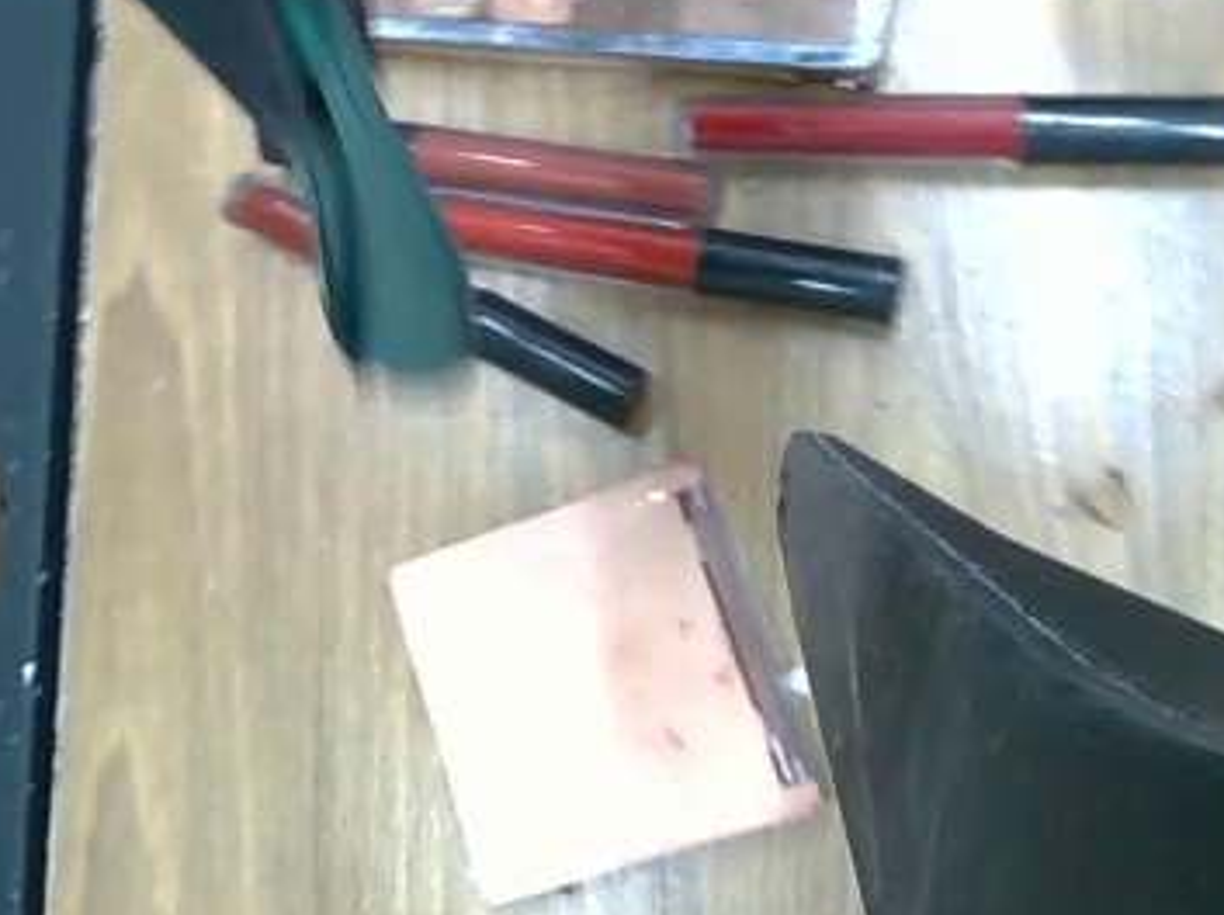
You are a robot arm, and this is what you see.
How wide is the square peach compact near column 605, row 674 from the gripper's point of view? approximately 0.066 m
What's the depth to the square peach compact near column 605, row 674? approximately 0.256 m
